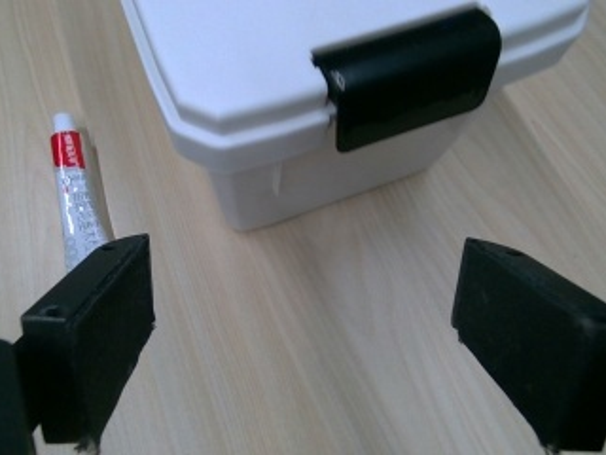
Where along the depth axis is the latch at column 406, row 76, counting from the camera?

The depth is 150 mm.

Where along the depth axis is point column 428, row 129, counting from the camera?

The depth is 227 mm.

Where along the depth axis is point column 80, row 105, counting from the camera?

The depth is 292 mm.

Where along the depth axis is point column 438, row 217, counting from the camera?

The depth is 292 mm.

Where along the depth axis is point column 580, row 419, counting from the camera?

The depth is 72 mm.

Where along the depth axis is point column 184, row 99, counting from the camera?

The depth is 136 mm.

